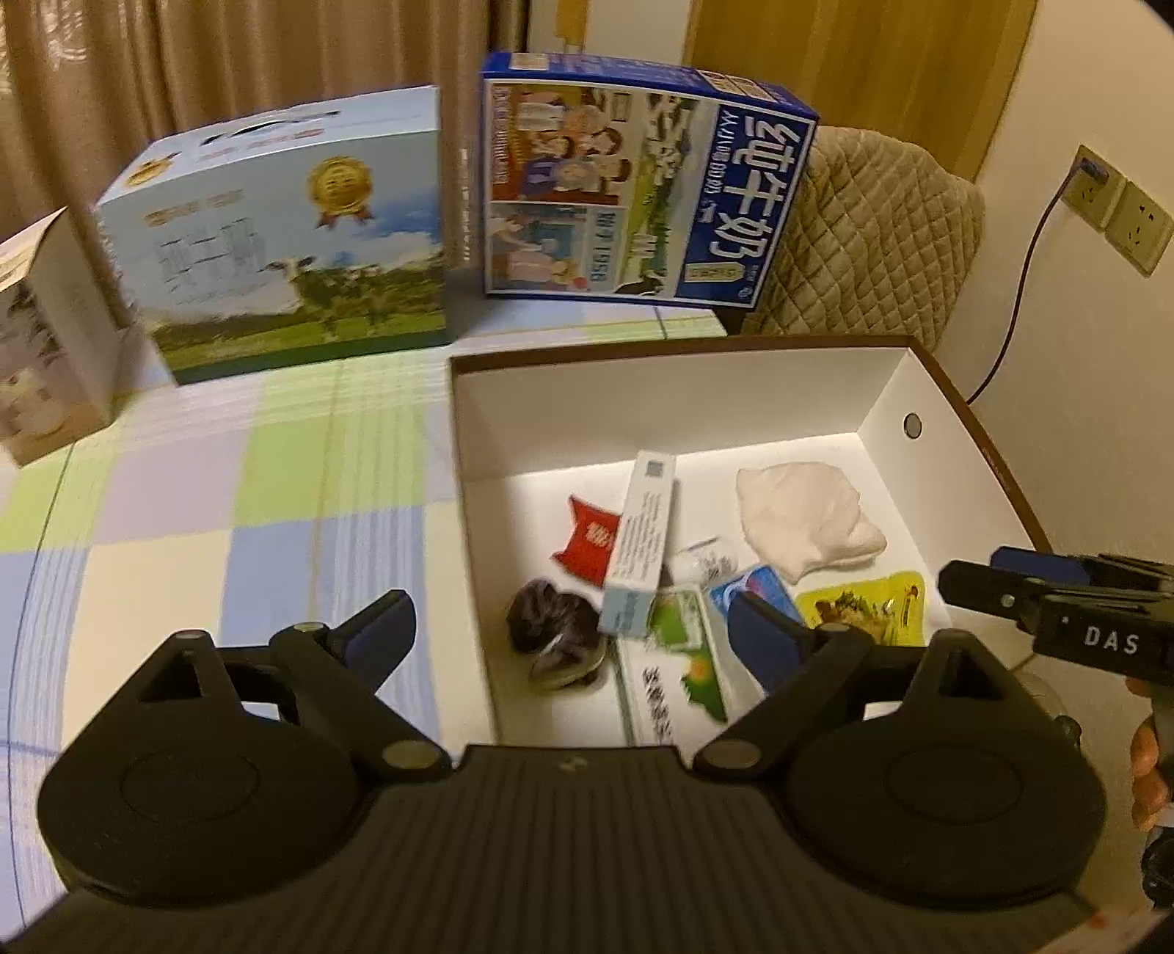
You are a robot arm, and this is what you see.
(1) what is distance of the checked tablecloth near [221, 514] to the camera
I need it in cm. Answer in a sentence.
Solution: Seen from the camera, the checked tablecloth near [221, 514] lies at a depth of 34.3 centimeters.
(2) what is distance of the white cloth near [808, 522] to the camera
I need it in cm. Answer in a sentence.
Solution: Seen from the camera, the white cloth near [808, 522] lies at a depth of 34.6 centimeters.
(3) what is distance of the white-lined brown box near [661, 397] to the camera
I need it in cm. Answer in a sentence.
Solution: Seen from the camera, the white-lined brown box near [661, 397] lies at a depth of 34.8 centimeters.
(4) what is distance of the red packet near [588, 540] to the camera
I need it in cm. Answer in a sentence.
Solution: Seen from the camera, the red packet near [588, 540] lies at a depth of 33.3 centimeters.
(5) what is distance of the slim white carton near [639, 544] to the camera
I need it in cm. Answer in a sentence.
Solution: Seen from the camera, the slim white carton near [639, 544] lies at a depth of 28.7 centimeters.
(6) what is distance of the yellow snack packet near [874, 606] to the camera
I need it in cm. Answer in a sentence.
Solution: Seen from the camera, the yellow snack packet near [874, 606] lies at a depth of 33.1 centimeters.
